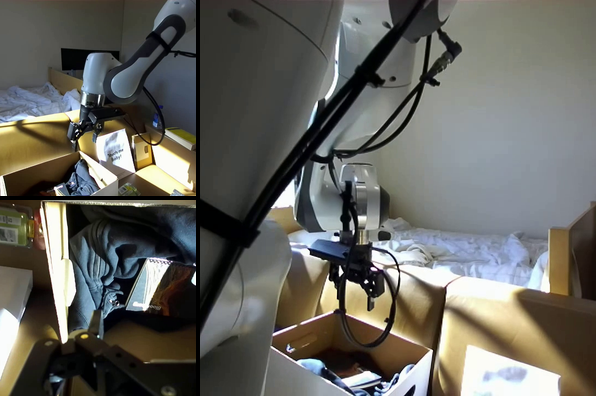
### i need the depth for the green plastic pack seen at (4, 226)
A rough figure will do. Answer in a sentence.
The depth at the green plastic pack seen at (4, 226) is 50 cm.

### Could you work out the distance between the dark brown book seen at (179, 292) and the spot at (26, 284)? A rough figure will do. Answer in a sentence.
A straight line from the dark brown book seen at (179, 292) to the spot at (26, 284) would be 40 cm long.

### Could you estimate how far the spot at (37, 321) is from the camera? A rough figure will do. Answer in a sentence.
Relative to the camera, the spot at (37, 321) sits at a depth of 52 cm.

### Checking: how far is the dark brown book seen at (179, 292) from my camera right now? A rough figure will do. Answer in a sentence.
The distance between the lens and the dark brown book seen at (179, 292) is 47 cm.

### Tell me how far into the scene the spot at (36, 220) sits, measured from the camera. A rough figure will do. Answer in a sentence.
Along the camera's viewing axis, the spot at (36, 220) is 50 cm out.

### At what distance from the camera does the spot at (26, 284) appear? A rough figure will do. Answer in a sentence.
The photo places the spot at (26, 284) at a depth of 55 cm.

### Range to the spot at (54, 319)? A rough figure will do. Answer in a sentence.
In camera coordinates, the spot at (54, 319) has a depth of 53 cm.

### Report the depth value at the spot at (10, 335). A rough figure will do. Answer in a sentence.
The depth of the spot at (10, 335) is 47 cm.

